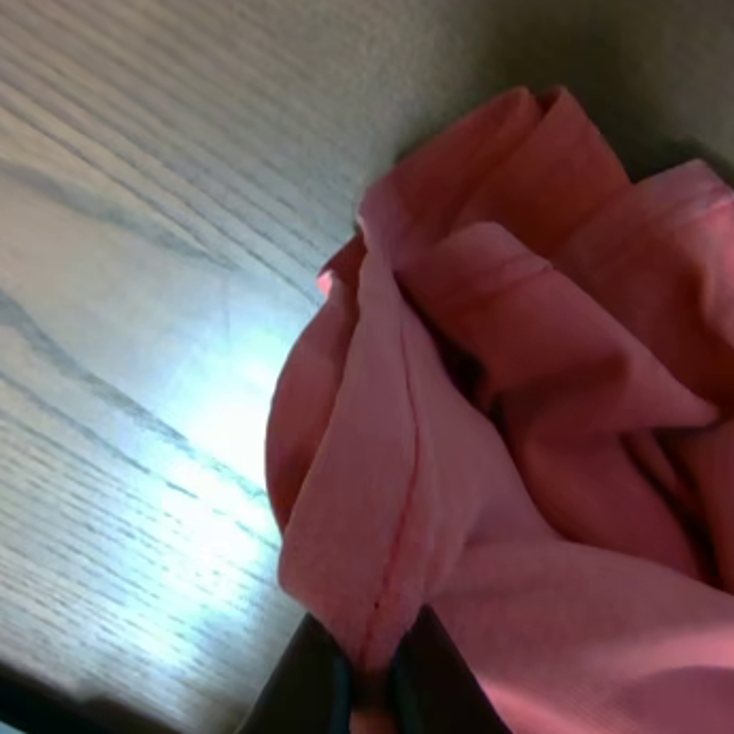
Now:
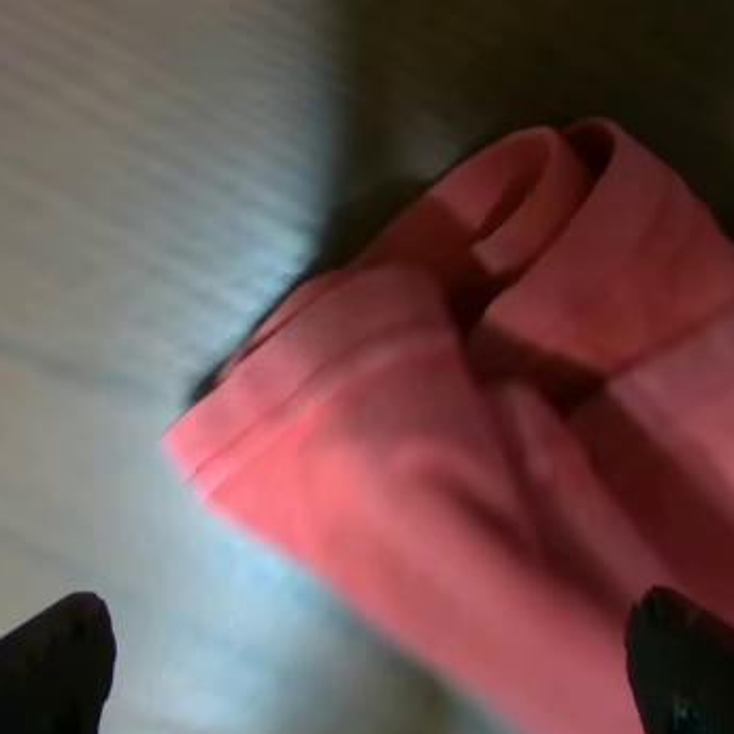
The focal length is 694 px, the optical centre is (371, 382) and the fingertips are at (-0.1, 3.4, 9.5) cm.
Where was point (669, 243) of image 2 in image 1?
[582, 161]
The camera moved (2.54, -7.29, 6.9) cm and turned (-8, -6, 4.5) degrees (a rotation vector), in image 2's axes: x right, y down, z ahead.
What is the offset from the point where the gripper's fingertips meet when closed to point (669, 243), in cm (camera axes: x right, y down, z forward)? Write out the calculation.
In image 1: (582, 161)
Lens distortion: small
With the camera's turn undone = (582, 161) rotated by (8, 6, -4.5) degrees = (656, 16)
Parallax in y = 16 − 243 = -227 px
Pixels from centre = 16 − 382 = -366 px
Depth = (focal length × move down − pixels from centre × move ahead) ÷ parallax = (694 × (-7.29) − (-366) × 6.9) ÷ (-227) = (-5059.26 − (-2525.4)) ÷ (-227) = -2533.86 ÷ (-227) = 11.2 cm
Right of the camera = (x − centre x) × depth ÷ focal length = (669 − 371) × 11.2 ÷ 694 = 4.8 cm
Down from the camera = (y − centre y) × depth ÷ focal length = (243 − 382) × 11.2 ÷ 694 = -2.2 cm
Offset = (right, down, depth) − fingertips = (4.8, -2.2, 11.2) − (-0.1, 3.4, 9.5) = (4.9, -5.6, 1.7) cm
If I closed now, would that point be between the fingertips? no
